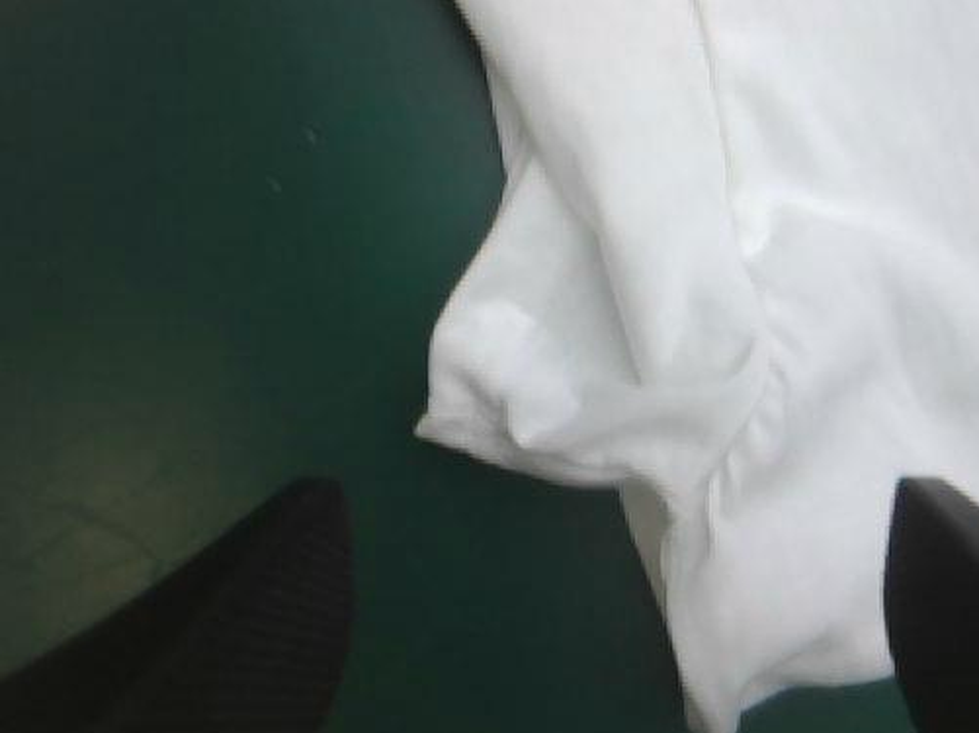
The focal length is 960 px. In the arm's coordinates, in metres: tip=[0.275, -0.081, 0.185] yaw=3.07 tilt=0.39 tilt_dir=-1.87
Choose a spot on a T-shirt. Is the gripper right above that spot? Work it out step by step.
T-shirt: at (626, 362)
Where the gripper would land: (584, 438)
Offset right in the image ≈ 0.011 m
Offset up in the image ≈ 0.018 m
Image right, in the arm's axes = (cos(yaw), sin(yaw)) = (cos(3.07), sin(3.07)) = (-0.997, 0.072)
Image up, in the arm's axes = (-sin(yaw), cos(yaw)) = (-0.072, -0.997)
Move = offset right · image right + offset up · image up = 0.011 · (-0.997, 0.072) + 0.018 · (-0.072, -0.997) = (-0.012, -0.017) m
New position = tip + move = (0.275, -0.081) + (-0.012, -0.017) = (0.263, -0.098) m
Length of the move = √((-0.012)² + (-0.017)²) = 0.021 m
Lined up (within 0.02 m)? 0.021 ≥ 0.02, so no
